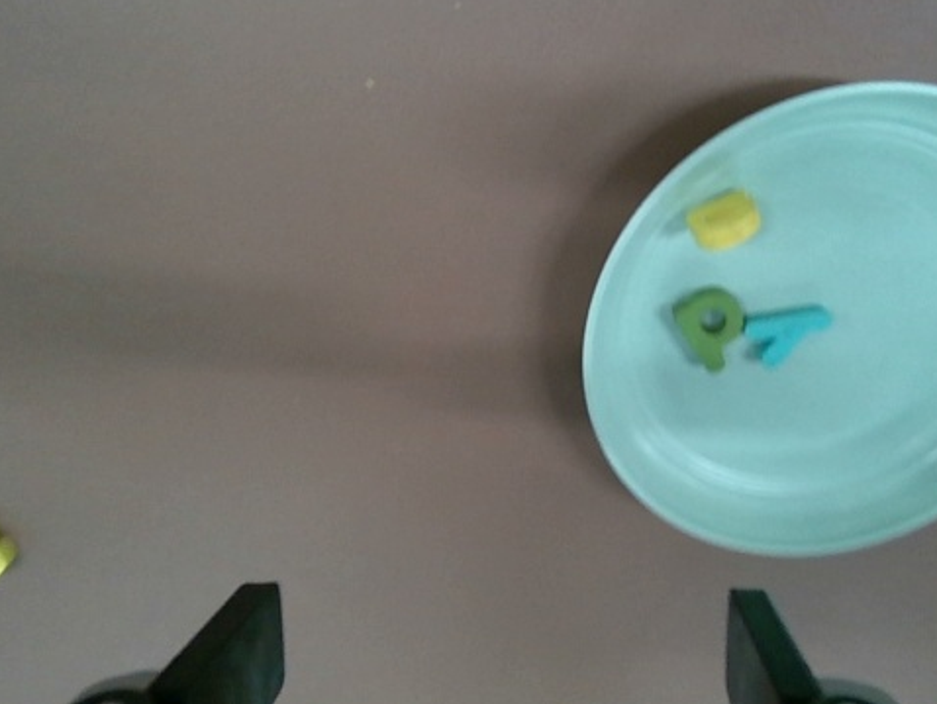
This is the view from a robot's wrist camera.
Is the blue plate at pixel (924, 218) less than 30 cm from where the fingers end? Return JSON. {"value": true}
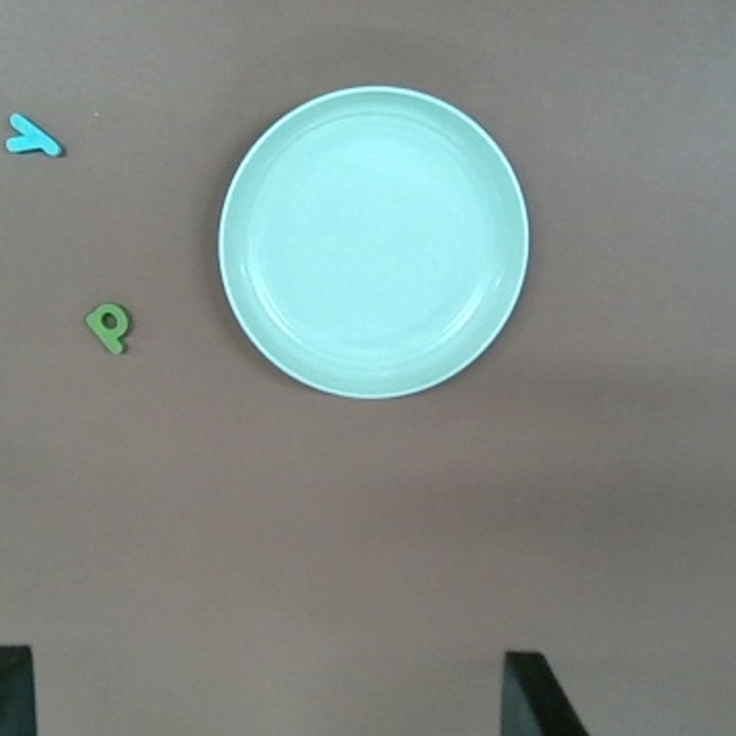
Is the blue plate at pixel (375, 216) less than 20 cm from where the fingers end? Return JSON. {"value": false}
